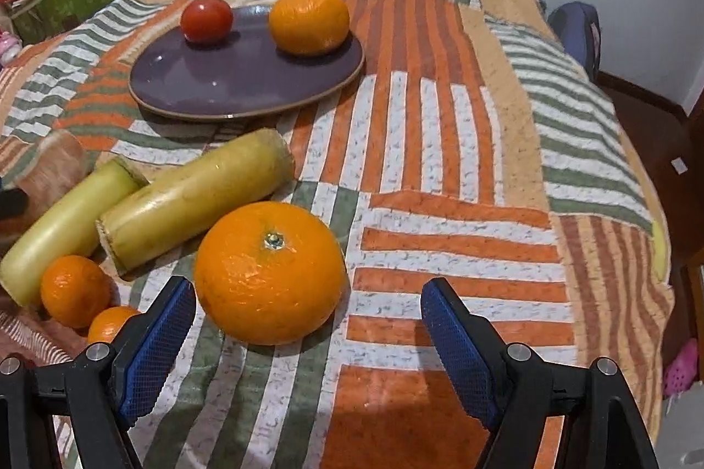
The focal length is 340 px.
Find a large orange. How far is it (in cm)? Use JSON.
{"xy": [270, 272], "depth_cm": 12.3}
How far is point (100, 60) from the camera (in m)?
0.307
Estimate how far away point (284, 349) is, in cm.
14.2
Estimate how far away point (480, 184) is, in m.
0.184
